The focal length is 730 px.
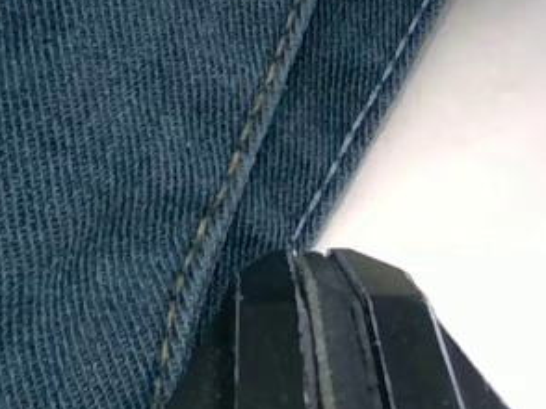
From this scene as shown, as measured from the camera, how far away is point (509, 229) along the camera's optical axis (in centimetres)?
11.5

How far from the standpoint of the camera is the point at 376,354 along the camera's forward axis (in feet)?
0.22

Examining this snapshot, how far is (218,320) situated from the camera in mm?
77

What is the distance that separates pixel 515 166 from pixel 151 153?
0.198ft

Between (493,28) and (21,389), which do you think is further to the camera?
(493,28)

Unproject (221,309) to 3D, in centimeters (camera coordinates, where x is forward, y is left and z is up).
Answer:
(7.9, 0.6, -1.1)

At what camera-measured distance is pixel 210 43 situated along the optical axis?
0.10 m

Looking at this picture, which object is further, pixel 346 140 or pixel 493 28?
pixel 493 28

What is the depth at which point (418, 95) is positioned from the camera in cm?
12.0

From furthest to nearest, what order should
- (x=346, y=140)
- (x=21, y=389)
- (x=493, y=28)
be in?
1. (x=493, y=28)
2. (x=346, y=140)
3. (x=21, y=389)

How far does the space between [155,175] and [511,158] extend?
0.06 m

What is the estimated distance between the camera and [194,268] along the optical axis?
9.0 cm

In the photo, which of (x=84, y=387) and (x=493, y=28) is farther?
(x=493, y=28)

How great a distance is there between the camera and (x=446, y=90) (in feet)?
0.40

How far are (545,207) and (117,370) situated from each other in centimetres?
7.3

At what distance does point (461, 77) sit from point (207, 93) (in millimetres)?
48

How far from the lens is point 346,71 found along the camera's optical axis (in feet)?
0.35

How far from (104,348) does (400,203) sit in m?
0.05

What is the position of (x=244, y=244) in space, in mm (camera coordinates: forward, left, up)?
(96, 4, -5)

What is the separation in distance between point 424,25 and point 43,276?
0.07m

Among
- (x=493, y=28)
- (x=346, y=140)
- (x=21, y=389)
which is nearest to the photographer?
(x=21, y=389)

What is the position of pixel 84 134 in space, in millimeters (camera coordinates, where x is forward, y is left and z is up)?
(91, 23, 9)

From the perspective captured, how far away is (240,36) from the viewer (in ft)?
0.33
